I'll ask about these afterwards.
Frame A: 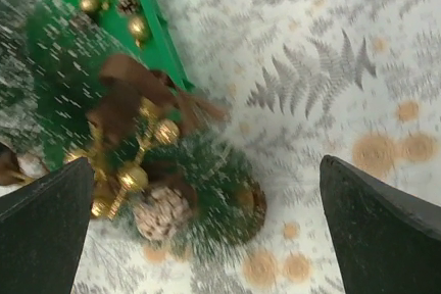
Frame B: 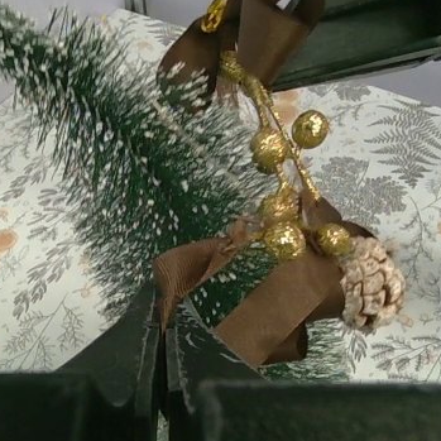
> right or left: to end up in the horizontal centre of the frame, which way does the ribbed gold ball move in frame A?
Right
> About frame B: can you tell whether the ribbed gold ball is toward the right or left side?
Right
